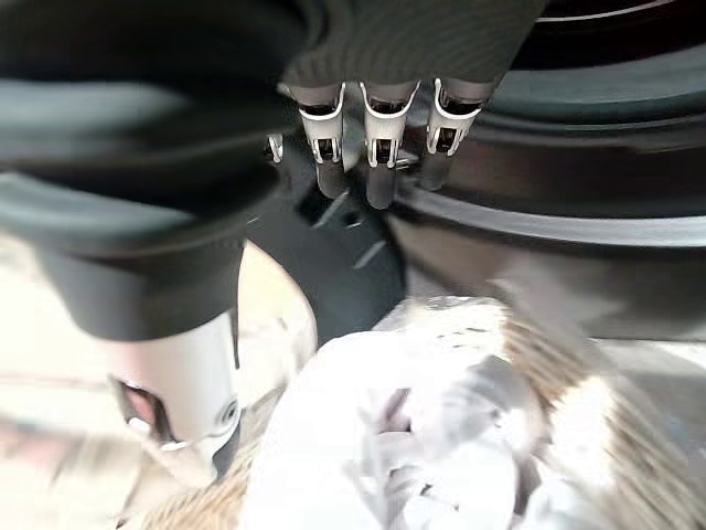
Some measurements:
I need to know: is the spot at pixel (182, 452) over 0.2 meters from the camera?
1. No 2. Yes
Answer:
1
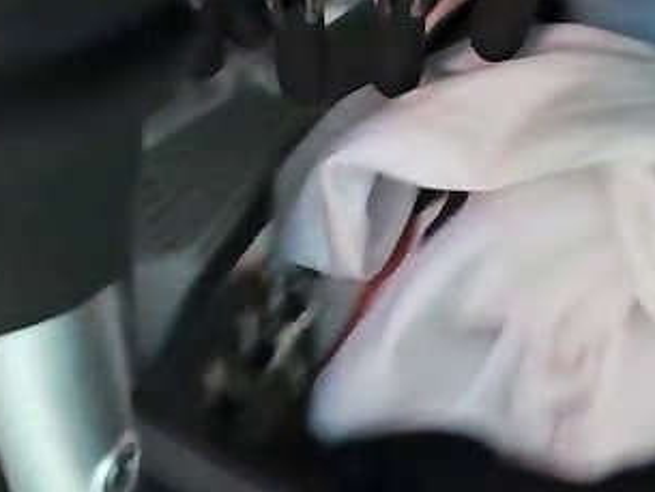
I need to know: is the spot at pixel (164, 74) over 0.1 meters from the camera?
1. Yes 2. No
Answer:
2
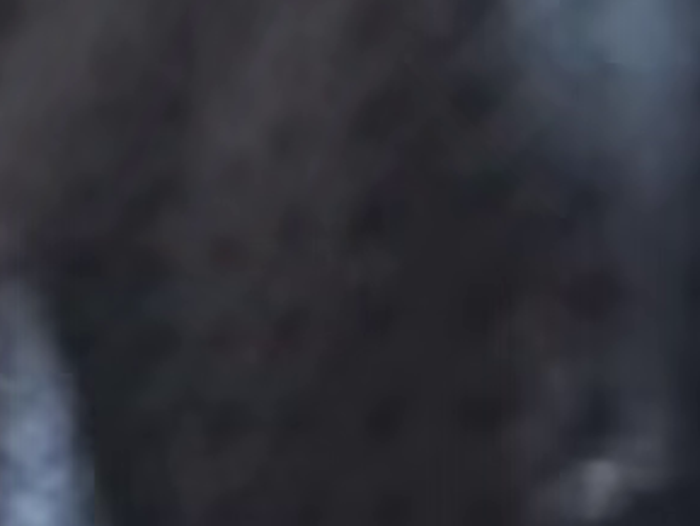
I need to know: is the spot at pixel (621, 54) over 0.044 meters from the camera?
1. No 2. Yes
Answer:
2
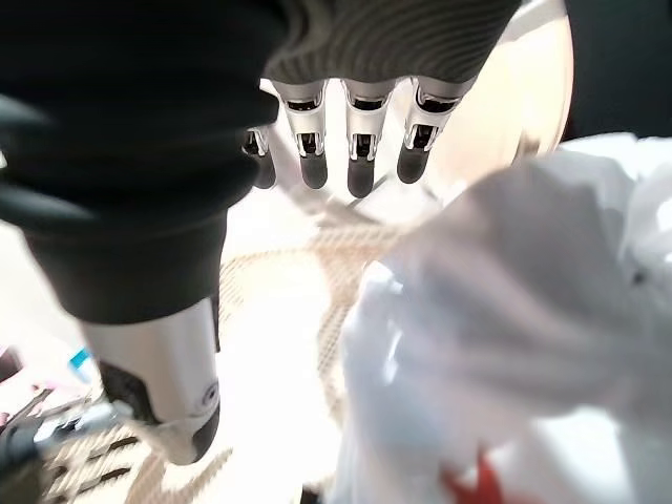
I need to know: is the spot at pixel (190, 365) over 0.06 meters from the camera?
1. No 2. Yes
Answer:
2
